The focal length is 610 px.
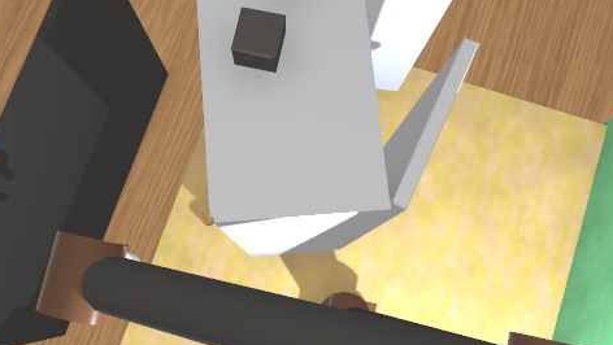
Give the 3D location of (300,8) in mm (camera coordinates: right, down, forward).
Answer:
(-6, -154, 568)

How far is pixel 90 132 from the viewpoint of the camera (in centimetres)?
145.9

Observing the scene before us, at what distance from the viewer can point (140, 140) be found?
74.37 inches

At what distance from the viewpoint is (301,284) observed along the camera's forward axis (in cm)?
117.7

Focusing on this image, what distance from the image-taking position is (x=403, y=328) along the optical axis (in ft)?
1.636

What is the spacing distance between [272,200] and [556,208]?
854 mm

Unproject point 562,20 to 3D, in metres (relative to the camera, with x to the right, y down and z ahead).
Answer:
(0.805, -0.486, 2.029)

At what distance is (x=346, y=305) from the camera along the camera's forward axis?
1043 millimetres

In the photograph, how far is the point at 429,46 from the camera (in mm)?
1997

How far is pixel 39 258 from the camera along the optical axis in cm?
140.7

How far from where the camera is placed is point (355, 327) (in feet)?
1.651

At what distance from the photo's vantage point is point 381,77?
1.181m

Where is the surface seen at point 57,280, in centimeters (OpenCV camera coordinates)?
(-26.0, 11.4, 61.1)
